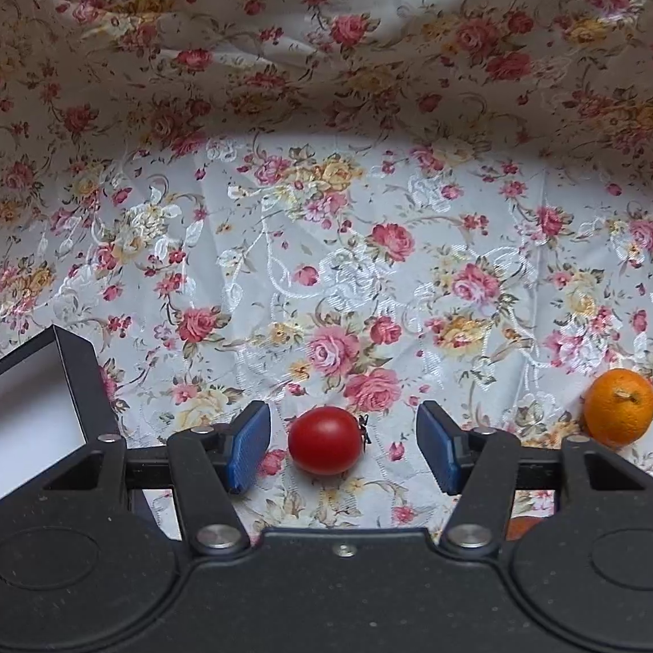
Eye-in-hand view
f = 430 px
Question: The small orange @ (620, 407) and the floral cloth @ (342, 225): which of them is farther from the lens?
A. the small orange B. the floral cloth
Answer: B

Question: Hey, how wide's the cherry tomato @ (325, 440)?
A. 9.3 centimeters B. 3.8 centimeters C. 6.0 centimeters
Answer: B

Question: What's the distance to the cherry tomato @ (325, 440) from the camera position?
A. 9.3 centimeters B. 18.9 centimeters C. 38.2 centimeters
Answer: B

